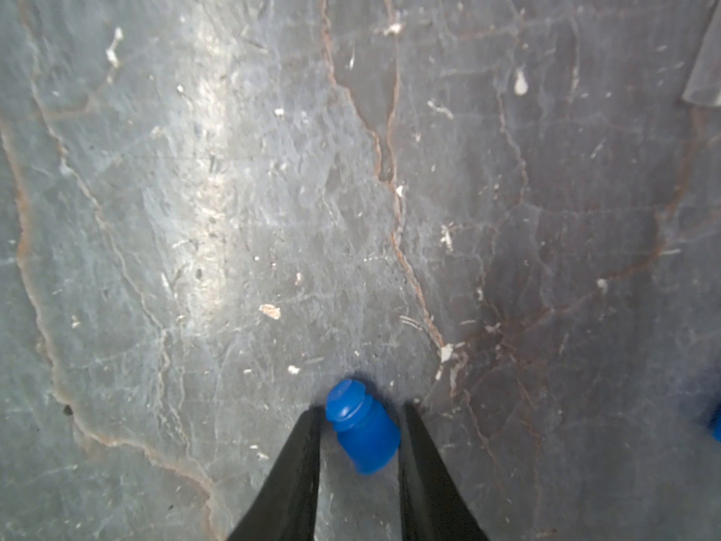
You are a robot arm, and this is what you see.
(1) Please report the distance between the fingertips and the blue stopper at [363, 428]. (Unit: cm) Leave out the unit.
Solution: 1.0
